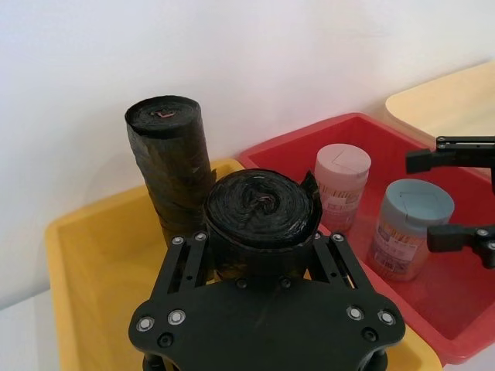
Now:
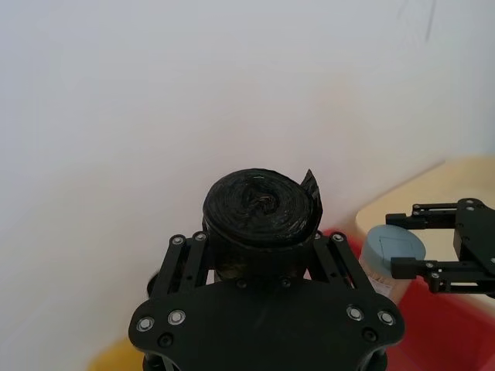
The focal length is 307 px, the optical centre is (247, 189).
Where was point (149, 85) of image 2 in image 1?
out of view
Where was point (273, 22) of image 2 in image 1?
out of view
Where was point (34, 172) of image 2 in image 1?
out of view
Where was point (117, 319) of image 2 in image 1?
[88, 167]
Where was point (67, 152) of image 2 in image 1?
out of view
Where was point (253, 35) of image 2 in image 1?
out of view
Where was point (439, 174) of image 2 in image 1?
[483, 71]
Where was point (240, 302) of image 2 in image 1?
on the gripper
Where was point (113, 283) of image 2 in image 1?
[82, 113]
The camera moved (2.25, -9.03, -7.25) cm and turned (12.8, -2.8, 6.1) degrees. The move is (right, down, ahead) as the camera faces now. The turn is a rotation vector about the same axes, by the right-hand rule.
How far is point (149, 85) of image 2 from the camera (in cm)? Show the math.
Match in image 1: out of view, so can't triangulate
Depth by eye ≈ 27.6 cm
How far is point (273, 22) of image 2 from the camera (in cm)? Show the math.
Match in image 1: out of view, so can't triangulate
Depth by eye ≈ 31.5 cm
